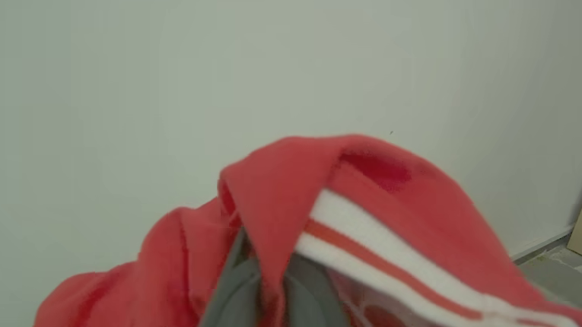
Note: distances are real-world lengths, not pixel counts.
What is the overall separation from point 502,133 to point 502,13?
251 millimetres

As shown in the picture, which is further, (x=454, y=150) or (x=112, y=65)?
(x=454, y=150)

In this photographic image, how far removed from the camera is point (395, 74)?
610 mm

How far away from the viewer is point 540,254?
1136mm

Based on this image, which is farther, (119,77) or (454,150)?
(454,150)

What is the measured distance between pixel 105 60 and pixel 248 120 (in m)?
0.188

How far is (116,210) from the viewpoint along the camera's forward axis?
1.463 feet

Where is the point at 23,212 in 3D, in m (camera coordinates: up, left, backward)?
(-0.055, 0.306, -0.391)

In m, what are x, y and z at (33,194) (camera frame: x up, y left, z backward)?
(-0.034, 0.292, -0.391)

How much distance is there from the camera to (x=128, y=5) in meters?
0.393

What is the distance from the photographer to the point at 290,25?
49.2 cm

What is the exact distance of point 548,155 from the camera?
949mm

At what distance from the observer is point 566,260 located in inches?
45.79

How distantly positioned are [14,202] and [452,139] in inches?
28.35

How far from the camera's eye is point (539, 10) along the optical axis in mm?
739

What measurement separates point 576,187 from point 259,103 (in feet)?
3.505

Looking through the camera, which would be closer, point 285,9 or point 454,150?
point 285,9
